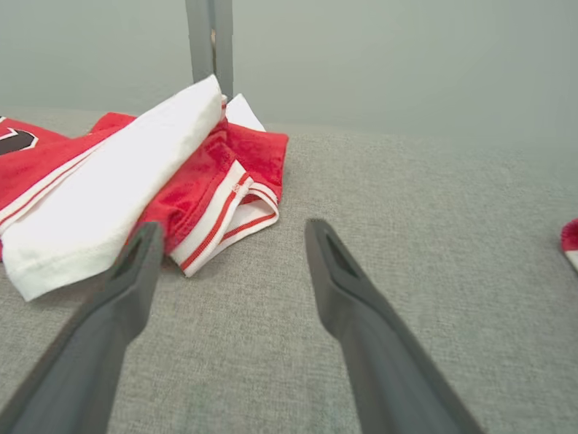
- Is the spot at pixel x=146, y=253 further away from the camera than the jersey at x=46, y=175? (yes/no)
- No.
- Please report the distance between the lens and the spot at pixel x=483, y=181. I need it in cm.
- 30.2 centimetres.
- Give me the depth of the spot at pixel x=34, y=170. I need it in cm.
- 19.2 centimetres.
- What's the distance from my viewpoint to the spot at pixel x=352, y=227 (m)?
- 0.237 metres.
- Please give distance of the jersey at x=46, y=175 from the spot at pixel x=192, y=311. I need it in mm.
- 119 millimetres.
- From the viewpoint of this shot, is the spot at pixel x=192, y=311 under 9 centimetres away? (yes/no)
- No.
